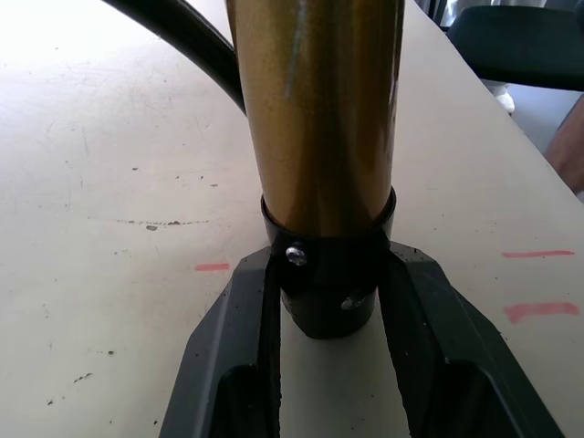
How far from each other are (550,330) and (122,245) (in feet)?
0.45

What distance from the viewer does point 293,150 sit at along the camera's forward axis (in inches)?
2.54

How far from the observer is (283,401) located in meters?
0.09

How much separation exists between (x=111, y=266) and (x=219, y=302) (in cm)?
6.8

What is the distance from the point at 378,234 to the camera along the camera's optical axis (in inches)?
3.06

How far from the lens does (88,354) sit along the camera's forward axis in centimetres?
10.0

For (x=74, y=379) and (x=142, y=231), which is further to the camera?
(x=142, y=231)

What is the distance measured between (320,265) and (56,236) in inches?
4.18

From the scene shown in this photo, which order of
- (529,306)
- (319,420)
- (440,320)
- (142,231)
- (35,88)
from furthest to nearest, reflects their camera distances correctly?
(35,88)
(142,231)
(529,306)
(319,420)
(440,320)

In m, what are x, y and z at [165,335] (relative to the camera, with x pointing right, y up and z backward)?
(-0.036, -0.033, -0.103)

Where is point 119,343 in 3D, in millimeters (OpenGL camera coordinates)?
(-49, -35, -102)

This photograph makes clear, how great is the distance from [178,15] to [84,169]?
0.12 meters

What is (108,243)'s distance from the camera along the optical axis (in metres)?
0.13

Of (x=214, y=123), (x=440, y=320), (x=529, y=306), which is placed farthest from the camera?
(x=214, y=123)

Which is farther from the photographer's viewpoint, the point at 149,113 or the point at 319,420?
the point at 149,113

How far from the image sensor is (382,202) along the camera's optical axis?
7.6 centimetres

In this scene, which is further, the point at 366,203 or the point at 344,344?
the point at 344,344

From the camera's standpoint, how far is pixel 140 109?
19.1 cm

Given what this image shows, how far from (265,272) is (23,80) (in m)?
0.23

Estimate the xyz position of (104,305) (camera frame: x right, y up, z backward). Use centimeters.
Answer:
(-5.8, -2.6, -11.0)

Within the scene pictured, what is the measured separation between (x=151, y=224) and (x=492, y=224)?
12.4 centimetres

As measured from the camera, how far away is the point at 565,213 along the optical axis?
129 millimetres

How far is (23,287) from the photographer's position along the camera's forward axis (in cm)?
11.7
